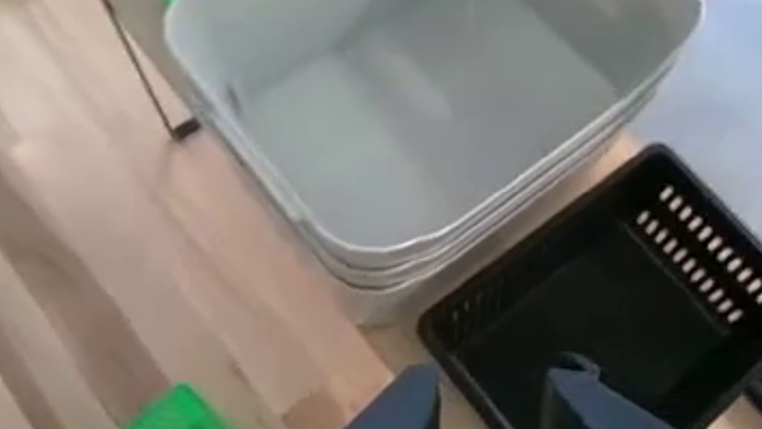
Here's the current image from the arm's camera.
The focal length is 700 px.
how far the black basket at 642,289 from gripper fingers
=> That's about 0.280 metres.
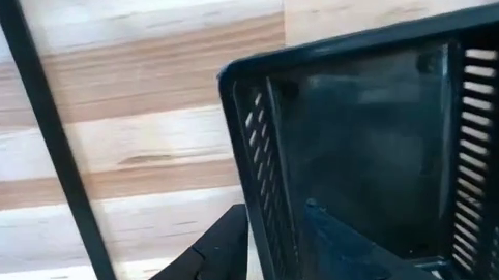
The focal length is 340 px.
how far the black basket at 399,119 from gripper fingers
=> That's about 0.091 metres.
